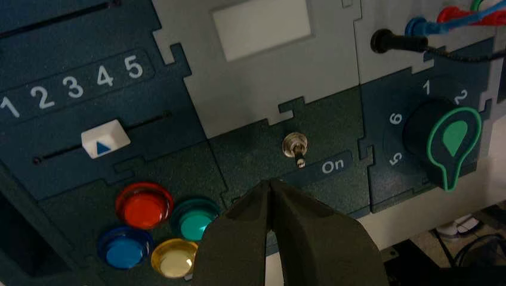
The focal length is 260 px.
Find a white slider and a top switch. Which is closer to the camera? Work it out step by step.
White slider: pixel (105, 138), depth ≈ 12.1 cm
Top switch: pixel (295, 146), depth ≈ 16.0 cm
Comparison: 12.1 < 16.0
Answer: white slider
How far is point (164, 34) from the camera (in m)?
0.124
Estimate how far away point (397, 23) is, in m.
0.150
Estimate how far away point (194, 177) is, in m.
0.157
